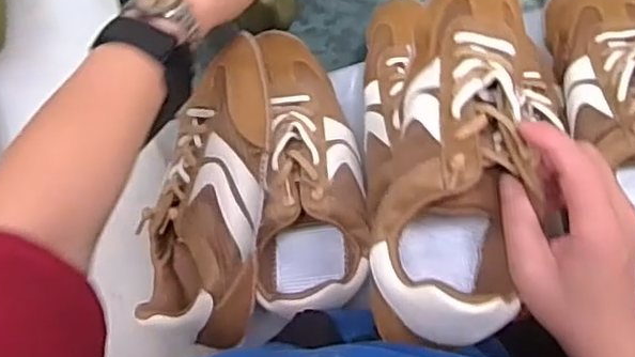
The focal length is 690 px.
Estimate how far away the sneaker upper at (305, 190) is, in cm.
55.4
